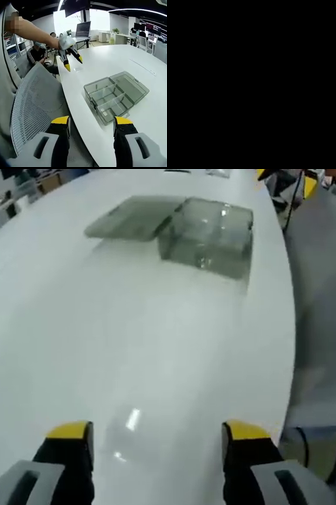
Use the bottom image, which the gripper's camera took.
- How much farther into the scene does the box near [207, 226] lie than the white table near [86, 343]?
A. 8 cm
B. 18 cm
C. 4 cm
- A
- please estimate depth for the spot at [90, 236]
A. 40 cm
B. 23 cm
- B
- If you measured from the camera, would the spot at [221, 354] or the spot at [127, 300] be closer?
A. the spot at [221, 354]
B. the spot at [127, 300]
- A
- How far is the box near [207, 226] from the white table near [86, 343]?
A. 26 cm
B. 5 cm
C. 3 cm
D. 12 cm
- A
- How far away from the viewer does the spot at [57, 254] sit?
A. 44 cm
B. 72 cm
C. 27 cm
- C
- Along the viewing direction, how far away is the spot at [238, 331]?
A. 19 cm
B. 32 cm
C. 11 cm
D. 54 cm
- A
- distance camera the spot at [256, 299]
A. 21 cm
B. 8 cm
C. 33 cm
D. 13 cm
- A
